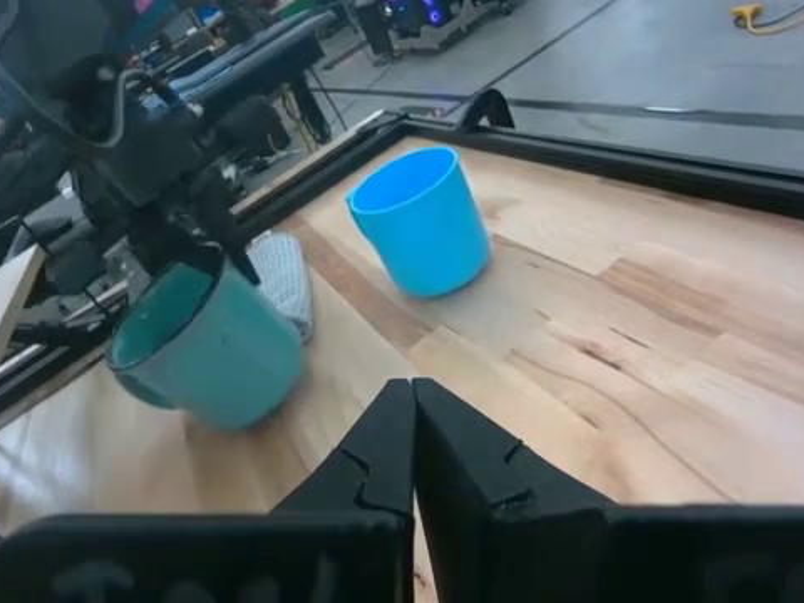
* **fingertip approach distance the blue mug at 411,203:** 27.5 centimeters
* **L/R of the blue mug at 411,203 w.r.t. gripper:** Right
